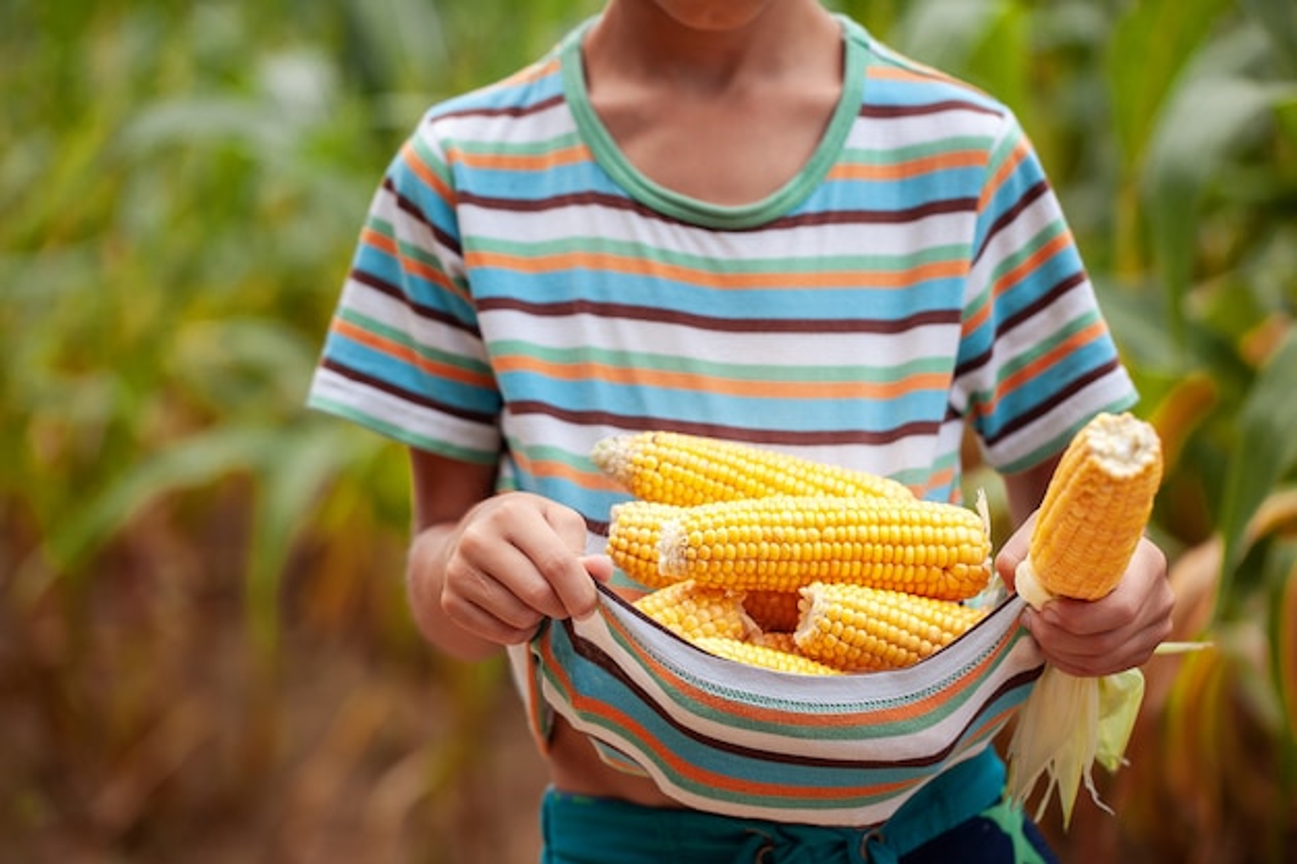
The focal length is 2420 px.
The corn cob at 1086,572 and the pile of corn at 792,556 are 12.9 centimetres apart.
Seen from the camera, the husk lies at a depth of 110.0 centimetres.
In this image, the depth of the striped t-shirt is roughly 117.5 centimetres.
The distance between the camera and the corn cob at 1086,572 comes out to 100.2 centimetres.
